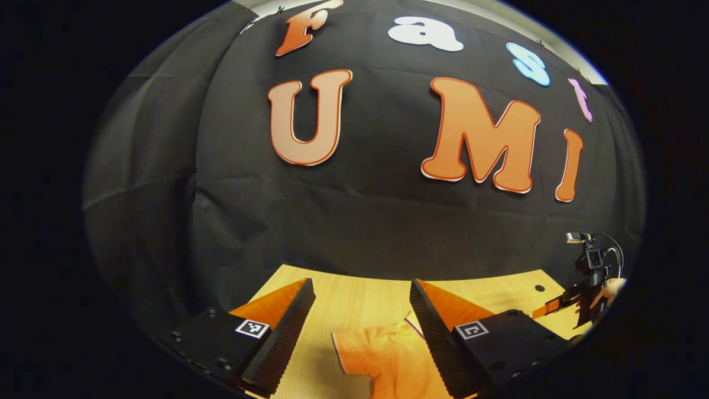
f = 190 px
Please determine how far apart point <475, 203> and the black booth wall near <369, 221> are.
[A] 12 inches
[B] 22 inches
[A]
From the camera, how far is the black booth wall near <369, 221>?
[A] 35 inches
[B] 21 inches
[B]
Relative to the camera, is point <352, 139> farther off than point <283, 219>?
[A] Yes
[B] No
[B]
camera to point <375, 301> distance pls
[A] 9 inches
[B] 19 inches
[B]
